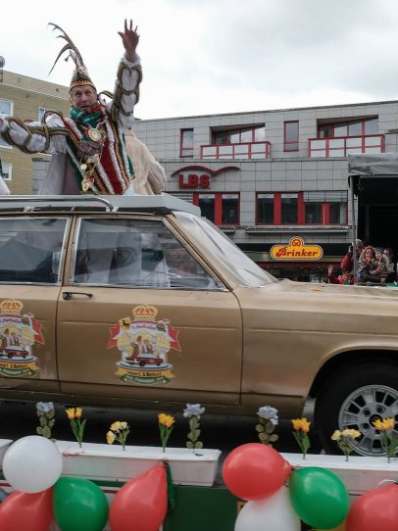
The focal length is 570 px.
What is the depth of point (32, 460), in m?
2.55
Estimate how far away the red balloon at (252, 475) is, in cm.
242.0
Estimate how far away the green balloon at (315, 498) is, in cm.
238.3
